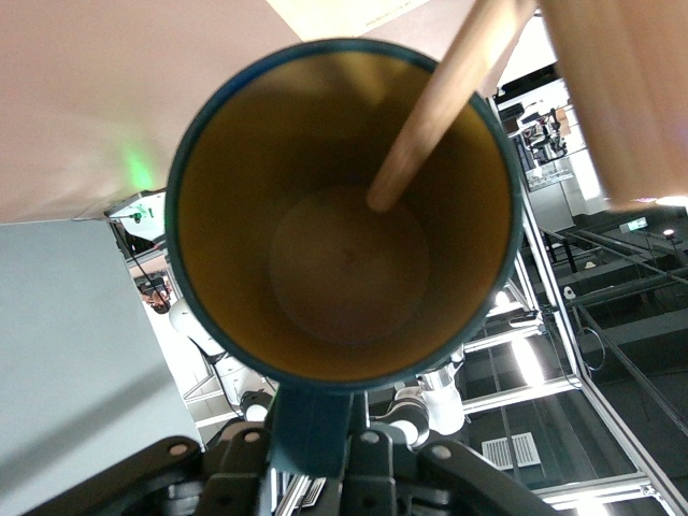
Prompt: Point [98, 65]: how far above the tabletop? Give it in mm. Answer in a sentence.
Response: It's 0 millimetres up.

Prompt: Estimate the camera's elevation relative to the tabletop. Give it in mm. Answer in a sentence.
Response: The camera is at 277 millimetres.

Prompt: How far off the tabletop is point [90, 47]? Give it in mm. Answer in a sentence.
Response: Its height is 0 millimetres.

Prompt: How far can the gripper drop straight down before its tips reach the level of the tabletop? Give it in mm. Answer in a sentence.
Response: I'd estimate 343 millimetres.

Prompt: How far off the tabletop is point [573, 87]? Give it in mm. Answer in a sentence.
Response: Its height is 269 millimetres.

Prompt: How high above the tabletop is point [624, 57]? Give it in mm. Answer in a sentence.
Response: Its height is 269 millimetres.

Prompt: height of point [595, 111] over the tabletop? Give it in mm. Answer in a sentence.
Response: It's 274 millimetres up.

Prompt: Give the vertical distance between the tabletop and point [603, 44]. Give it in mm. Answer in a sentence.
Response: Its height is 266 millimetres.

